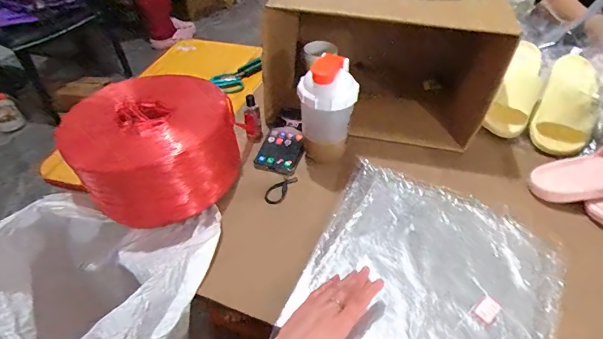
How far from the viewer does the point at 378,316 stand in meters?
0.50

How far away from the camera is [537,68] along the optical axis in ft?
2.75

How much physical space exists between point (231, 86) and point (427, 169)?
1.668 ft

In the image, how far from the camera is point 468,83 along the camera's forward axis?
65.7 centimetres

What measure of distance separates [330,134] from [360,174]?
88mm

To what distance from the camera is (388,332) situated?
0.48 metres

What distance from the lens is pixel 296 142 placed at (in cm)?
74.0

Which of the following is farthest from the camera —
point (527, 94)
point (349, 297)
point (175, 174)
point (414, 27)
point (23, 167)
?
point (23, 167)

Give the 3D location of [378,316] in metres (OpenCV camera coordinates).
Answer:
(0.101, 0.193, 0.497)

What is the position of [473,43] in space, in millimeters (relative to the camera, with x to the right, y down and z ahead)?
(284, -209, 620)

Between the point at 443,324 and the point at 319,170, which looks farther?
the point at 319,170

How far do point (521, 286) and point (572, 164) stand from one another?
0.28 metres

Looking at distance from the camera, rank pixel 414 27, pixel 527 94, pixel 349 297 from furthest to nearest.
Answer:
pixel 527 94
pixel 414 27
pixel 349 297

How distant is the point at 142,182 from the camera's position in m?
0.54

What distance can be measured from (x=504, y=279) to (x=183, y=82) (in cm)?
60.6

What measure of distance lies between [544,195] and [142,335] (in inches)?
26.57

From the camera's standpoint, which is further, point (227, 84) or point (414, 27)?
point (227, 84)

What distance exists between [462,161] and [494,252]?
240mm

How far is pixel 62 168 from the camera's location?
2.312 ft

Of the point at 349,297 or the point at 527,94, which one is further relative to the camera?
the point at 527,94

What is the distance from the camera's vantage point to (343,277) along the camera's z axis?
21.11 inches

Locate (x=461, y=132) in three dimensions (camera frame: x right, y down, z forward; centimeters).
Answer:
(30.5, -7.1, 71.5)

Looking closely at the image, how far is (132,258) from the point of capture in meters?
0.57
